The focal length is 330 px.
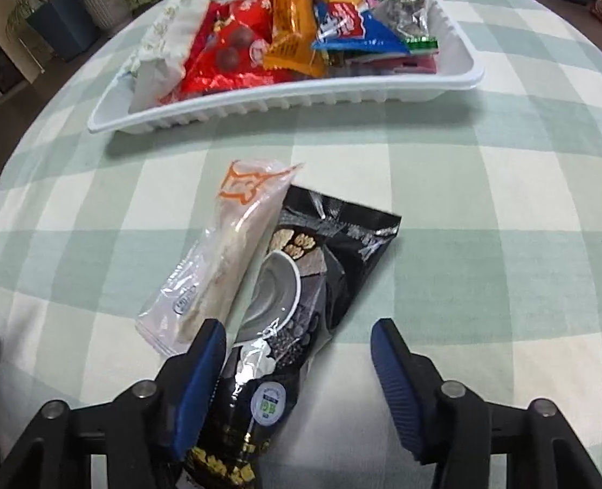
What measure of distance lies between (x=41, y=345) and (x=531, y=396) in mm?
275

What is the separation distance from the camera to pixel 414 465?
4.09 inches

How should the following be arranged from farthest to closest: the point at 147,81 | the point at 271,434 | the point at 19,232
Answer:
the point at 19,232 → the point at 147,81 → the point at 271,434

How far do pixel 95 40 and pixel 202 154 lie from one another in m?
2.497

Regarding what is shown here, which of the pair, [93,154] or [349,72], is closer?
[349,72]

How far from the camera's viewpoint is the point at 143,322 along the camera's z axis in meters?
0.155

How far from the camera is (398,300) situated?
13.7 cm

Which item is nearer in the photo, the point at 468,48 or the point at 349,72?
the point at 468,48

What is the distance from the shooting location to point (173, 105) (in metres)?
0.182

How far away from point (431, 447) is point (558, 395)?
0.304 feet

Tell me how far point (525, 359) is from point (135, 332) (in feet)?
0.613

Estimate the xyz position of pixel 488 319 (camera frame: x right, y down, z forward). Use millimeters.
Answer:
(81, 32, 124)

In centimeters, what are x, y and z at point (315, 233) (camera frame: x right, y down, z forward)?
(0.6, -0.4, 13.2)

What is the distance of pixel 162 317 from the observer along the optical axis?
0.154 metres

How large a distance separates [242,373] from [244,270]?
0.063 m

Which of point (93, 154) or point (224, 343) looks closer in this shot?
point (224, 343)

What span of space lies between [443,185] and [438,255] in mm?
40

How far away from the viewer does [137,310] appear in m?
0.159

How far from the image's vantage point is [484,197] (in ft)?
0.489

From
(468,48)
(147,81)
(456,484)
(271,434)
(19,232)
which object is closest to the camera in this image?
(456,484)

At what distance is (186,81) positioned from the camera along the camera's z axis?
0.204 m

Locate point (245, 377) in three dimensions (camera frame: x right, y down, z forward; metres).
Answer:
(-0.017, 0.042, 0.097)

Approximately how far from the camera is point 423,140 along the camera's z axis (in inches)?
6.73
